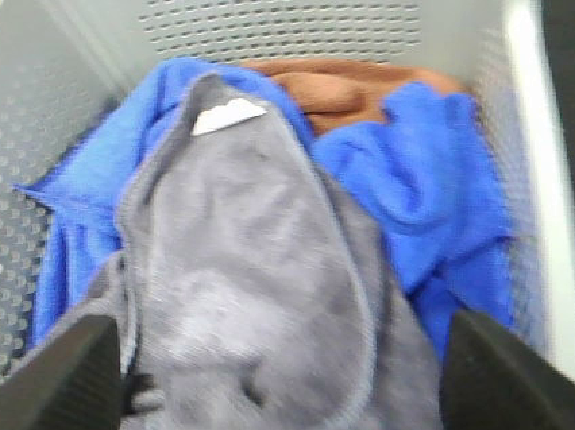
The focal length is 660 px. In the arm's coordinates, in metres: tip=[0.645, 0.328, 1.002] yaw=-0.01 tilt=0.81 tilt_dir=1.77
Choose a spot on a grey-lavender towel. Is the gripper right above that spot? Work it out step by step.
Grey-lavender towel: at (257, 298)
Going straight down, the gripper lands at: (350, 428)
Offset right in the image ≈ -0.042 m
Offset up in the image ≈ 0.056 m
Image right, in the arm's axes = (cos(yaw), sin(yaw)) = (cos(-0.01), sin(-0.01)) = (1.000, -0.010)
Image up, in the arm's axes = (-sin(yaw), cos(yaw)) = (0.010, 1.000)
Move = offset right · image right + offset up · image up = -0.042 · (1.000, -0.010) + 0.056 · (0.010, 1.000) = (-0.041, 0.056) m
Target = tip + move = (0.645, 0.328) + (-0.041, 0.056) = (0.604, 0.384) m
Distance to move = √((-0.041)² + 0.056²) = 0.069 m
Lined up (within 0.02 m)? 0.069 ≥ 0.02, so no
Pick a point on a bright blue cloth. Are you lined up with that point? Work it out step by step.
Bright blue cloth: at (431, 190)
Going straight down, the gripper lands at: (350, 428)
Offset right in the image ≈ 0.039 m
Offset up in the image ≈ 0.112 m
Image right, in the arm's axes = (cos(yaw), sin(yaw)) = (cos(-0.01), sin(-0.01)) = (1.000, -0.010)
Image up, in the arm's axes = (-sin(yaw), cos(yaw)) = (0.010, 1.000)
Move = offset right · image right + offset up · image up = 0.039 · (1.000, -0.010) + 0.112 · (0.010, 1.000) = (0.040, 0.112) m
Target = tip + move = (0.645, 0.328) + (0.040, 0.112) = (0.685, 0.440) m
Distance to move = √(0.040² + 0.112²) = 0.119 m
Lined up (within 0.02 m)? 0.119 ≥ 0.02, so no
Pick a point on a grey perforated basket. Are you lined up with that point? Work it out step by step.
Grey perforated basket: at (54, 95)
Going straight down, the gripper lands at: (350, 428)
Offset right in the image ≈ -0.167 m
Offset up in the image ≈ 0.184 m
Image right, in the arm's axes = (cos(yaw), sin(yaw)) = (cos(-0.01), sin(-0.01)) = (1.000, -0.010)
Image up, in the arm's axes = (-sin(yaw), cos(yaw)) = (0.010, 1.000)
Move = offset right · image right + offset up · image up = -0.167 · (1.000, -0.010) + 0.184 · (0.010, 1.000) = (-0.165, 0.186) m
Target = tip + move = (0.645, 0.328) + (-0.165, 0.186) = (0.480, 0.514) m
Distance to move = √((-0.165)² + 0.186²) = 0.249 m
Lined up (within 0.02 m)? 0.249 ≥ 0.02, so no
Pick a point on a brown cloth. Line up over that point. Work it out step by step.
Brown cloth: at (323, 81)
Going straight down, the gripper lands at: (350, 428)
Offset right in the image ≈ -0.019 m
Offset up in the image ≈ 0.217 m
Image right, in the arm's axes = (cos(yaw), sin(yaw)) = (cos(-0.01), sin(-0.01)) = (1.000, -0.010)
Image up, in the arm's axes = (-sin(yaw), cos(yaw)) = (0.010, 1.000)
Move = offset right · image right + offset up · image up = -0.019 · (1.000, -0.010) + 0.217 · (0.010, 1.000) = (-0.017, 0.217) m
Target = tip + move = (0.645, 0.328) + (-0.017, 0.217) = (0.628, 0.545) m
Distance to move = √((-0.017)² + 0.217²) = 0.218 m
Lined up before moving (within 0.02 m)? 0.218 ≥ 0.02, so no
